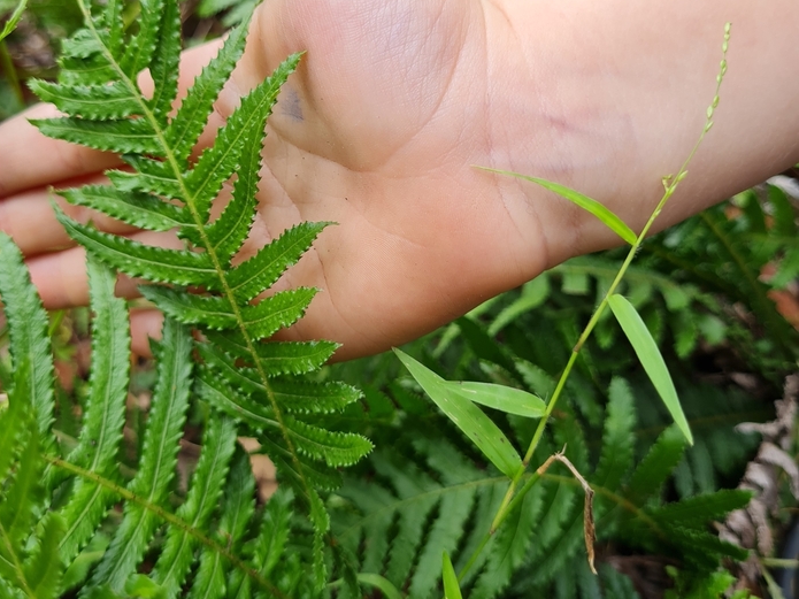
Give me the longest visible dimension of the narrow green leaf at (154, 457). In meters, please. Just the number.
Answer:
0.054
In this picture, how far from the camera is the grass blade at (575, 201) (meters)? Just the number.
Answer:
0.159
How wide is the narrow green leaf at (154, 457), for grasping purposes (meters)? Just the number.
Answer:
0.007
